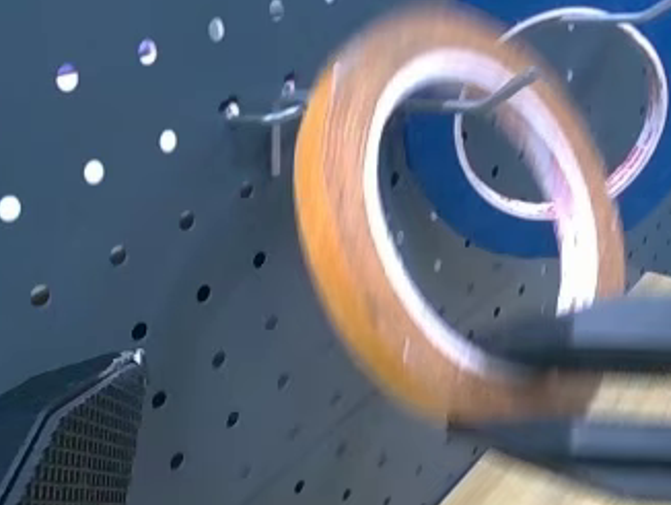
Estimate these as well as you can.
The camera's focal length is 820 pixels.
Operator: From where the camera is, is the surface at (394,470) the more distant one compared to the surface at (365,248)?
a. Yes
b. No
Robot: a
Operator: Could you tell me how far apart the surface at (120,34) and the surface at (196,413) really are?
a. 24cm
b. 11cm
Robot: b
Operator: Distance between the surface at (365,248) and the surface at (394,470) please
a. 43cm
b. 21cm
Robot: b
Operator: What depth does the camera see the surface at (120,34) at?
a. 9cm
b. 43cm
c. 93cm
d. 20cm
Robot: d
